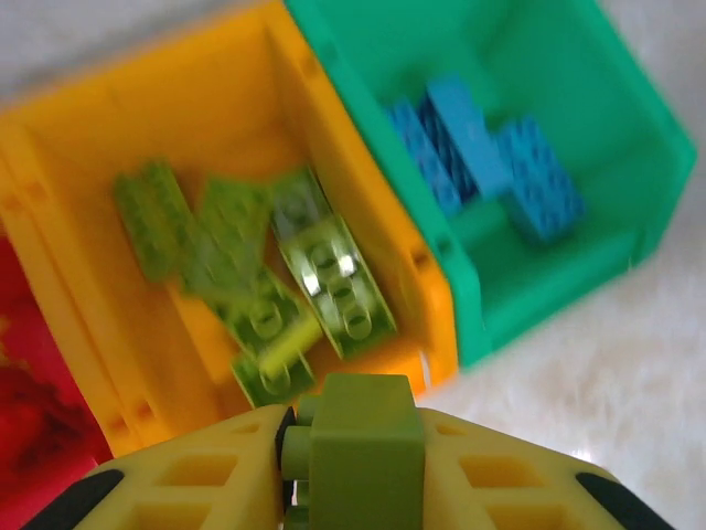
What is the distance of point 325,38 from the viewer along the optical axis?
0.170m

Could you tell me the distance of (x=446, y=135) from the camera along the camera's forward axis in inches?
8.70

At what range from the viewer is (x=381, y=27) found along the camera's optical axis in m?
0.217

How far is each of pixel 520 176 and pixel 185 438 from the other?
21.1 cm

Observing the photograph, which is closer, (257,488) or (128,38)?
(257,488)

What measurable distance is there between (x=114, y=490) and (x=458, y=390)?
20.3cm

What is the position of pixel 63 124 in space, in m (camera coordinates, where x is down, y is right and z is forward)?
(-0.056, -0.109, 0.166)

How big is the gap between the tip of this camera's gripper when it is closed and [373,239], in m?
0.104

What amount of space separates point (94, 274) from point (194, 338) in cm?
7.9

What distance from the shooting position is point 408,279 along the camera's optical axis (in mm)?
170

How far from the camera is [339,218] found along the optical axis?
0.213 metres

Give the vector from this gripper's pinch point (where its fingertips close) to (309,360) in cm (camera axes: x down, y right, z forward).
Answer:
(1.0, -1.8, 11.6)

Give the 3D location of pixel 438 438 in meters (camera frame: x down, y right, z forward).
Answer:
(0.029, 0.016, 0.074)

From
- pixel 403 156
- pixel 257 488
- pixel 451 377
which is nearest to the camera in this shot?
pixel 257 488

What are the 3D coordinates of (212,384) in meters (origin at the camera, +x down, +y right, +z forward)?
(0.058, -0.067, 0.217)

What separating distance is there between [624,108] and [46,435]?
0.972 ft

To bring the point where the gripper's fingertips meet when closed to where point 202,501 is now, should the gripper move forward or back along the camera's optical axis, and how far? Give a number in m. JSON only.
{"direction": "back", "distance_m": 0.036}

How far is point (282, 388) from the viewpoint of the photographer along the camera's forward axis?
0.204 metres

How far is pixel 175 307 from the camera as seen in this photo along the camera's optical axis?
224mm

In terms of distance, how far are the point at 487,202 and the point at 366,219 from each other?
9.9 cm

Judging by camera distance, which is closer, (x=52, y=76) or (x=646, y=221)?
(x=646, y=221)

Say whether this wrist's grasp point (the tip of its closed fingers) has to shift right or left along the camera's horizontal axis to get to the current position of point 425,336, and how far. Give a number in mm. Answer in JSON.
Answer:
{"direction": "right", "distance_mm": 33}

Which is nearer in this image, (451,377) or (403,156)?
(403,156)

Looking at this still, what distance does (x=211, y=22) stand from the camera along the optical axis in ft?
0.555

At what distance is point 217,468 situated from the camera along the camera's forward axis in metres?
0.071

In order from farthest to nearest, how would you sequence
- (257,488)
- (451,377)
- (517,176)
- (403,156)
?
1. (517,176)
2. (451,377)
3. (403,156)
4. (257,488)

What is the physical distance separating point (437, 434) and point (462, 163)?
6.64 inches
